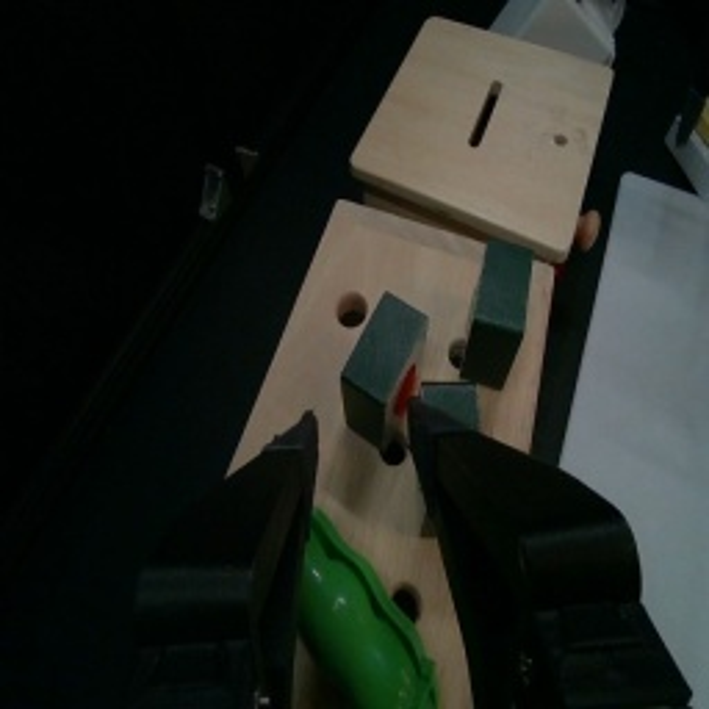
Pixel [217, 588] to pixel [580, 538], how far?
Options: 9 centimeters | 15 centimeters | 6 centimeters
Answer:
6 centimeters
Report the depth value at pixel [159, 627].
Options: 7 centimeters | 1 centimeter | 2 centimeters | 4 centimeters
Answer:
7 centimeters
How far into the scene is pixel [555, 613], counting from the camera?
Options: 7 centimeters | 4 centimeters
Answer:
7 centimeters
